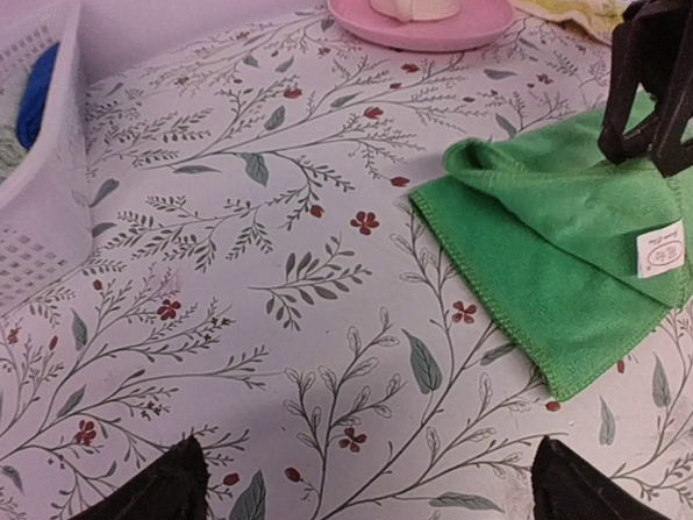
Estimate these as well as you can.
After a horizontal flip (left swapped with right), which half of the image would the green cloth at (x=536, y=219) be in, left or right? -> Left.
If you were aiming the camera, would you swing it left or right to put the green cloth at (x=536, y=219) dead centre? -> Right.
With the camera turning rightward, would whatever is at the centre of the current view leave the shot earlier or later than the pink saucer at (x=484, y=19)? -> Earlier.
